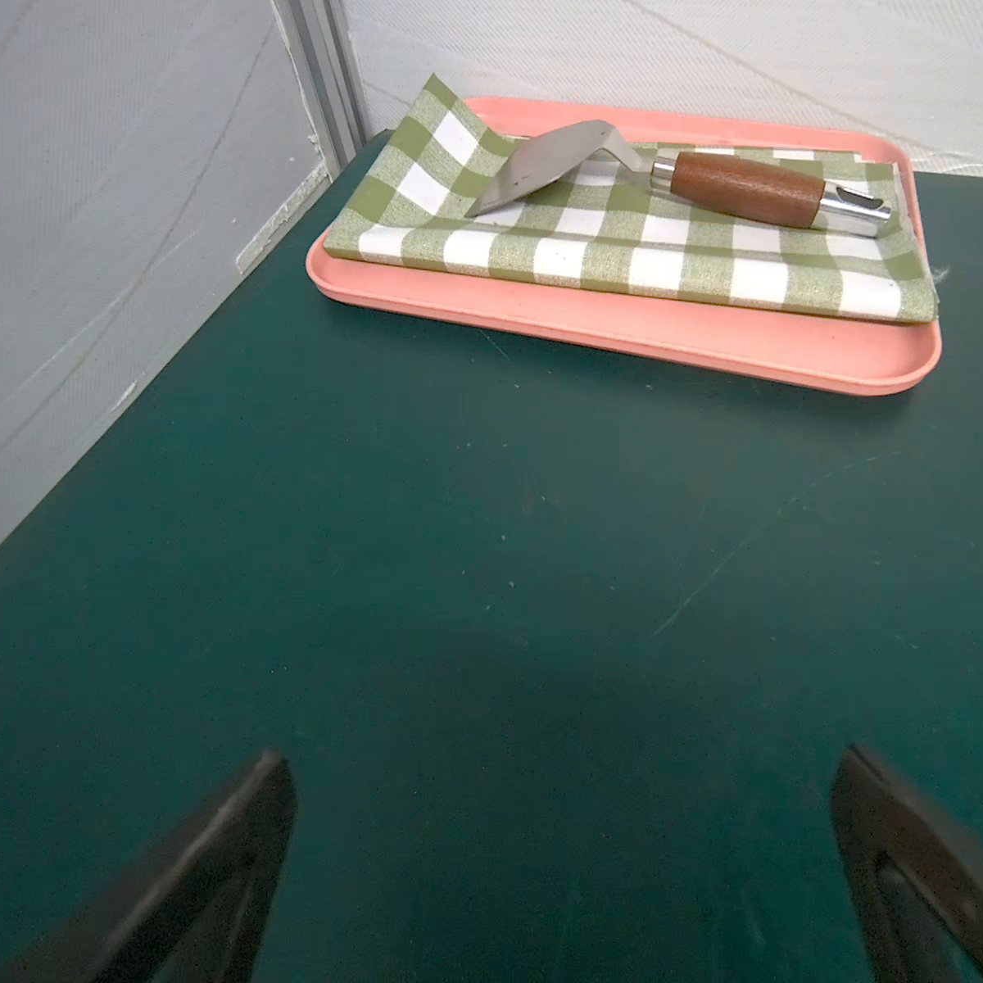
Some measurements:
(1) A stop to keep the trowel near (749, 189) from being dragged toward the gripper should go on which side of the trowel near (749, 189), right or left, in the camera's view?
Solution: left
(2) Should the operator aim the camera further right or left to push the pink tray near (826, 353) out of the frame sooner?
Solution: left
